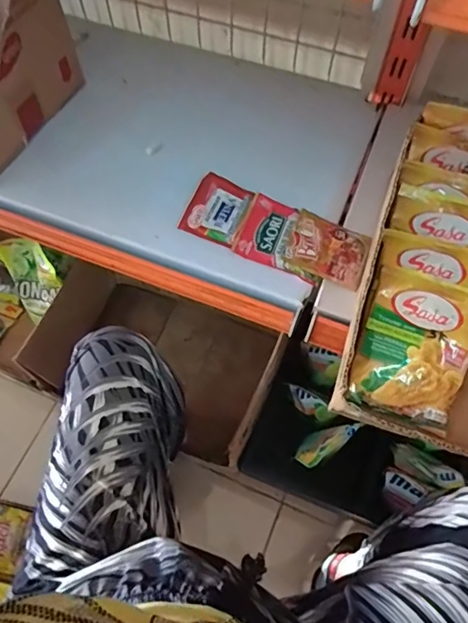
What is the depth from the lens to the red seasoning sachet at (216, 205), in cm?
52.8
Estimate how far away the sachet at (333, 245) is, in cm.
50.8
